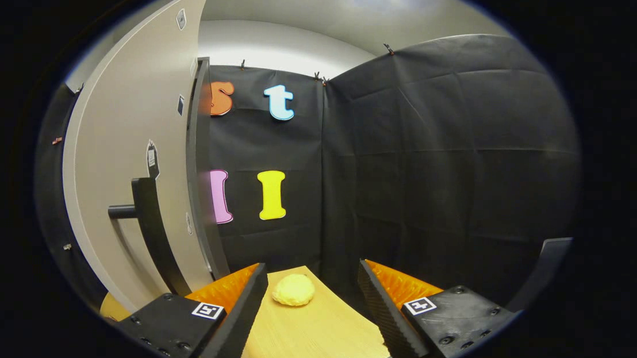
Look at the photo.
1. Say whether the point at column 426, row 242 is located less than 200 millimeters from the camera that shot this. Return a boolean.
False
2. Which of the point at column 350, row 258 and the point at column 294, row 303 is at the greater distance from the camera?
point at column 350, row 258
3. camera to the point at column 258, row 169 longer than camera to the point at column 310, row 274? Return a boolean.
True
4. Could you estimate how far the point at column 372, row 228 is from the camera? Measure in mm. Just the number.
587
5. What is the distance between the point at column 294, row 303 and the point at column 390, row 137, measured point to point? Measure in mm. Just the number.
598
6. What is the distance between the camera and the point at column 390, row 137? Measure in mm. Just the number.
537
